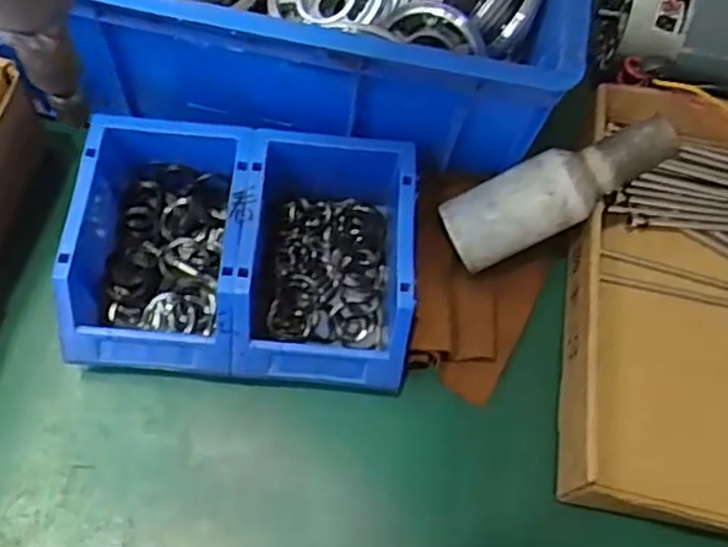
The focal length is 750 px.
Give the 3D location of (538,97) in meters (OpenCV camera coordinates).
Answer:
(0.102, -0.104, 0.448)

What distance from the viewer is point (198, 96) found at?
1.709 feet

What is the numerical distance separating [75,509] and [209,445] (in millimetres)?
88

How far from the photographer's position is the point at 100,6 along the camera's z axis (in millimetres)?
435

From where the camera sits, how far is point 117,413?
479 millimetres

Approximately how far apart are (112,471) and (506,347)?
268 mm

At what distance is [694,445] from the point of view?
0.570m

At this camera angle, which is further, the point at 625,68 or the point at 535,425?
the point at 625,68

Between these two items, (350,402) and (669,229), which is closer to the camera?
(350,402)

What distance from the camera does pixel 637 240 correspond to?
0.550 meters

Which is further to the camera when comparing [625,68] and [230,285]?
[625,68]

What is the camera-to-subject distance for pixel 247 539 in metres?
0.445

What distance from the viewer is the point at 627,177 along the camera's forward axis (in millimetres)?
479

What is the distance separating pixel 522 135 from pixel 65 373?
0.335 metres

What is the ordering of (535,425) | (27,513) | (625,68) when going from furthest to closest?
1. (625,68)
2. (535,425)
3. (27,513)

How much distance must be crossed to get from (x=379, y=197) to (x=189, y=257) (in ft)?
0.466

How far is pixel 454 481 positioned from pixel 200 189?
26.4 centimetres

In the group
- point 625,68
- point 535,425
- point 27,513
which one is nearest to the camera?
point 27,513

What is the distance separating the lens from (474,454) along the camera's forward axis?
1.607ft

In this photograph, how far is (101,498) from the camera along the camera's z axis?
0.449 m

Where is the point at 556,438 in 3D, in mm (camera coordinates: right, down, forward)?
(125, 107, 493)

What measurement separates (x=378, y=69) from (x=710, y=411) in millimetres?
359

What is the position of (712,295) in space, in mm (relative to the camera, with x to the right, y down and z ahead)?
(243, 16, 534)
